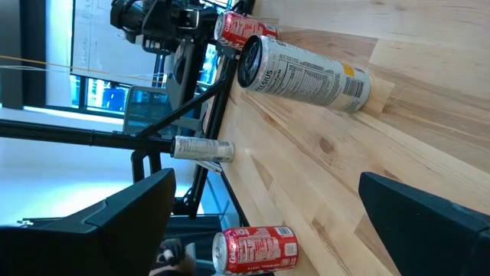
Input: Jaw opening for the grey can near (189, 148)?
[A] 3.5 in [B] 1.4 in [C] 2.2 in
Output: C
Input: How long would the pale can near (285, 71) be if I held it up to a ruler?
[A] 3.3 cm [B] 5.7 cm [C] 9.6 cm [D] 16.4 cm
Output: D
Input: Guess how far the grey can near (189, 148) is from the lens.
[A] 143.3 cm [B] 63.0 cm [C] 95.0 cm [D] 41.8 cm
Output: B
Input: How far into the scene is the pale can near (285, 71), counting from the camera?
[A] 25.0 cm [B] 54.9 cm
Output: A
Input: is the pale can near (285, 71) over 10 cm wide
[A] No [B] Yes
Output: A
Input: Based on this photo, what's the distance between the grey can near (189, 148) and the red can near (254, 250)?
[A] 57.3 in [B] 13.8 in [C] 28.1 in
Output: B
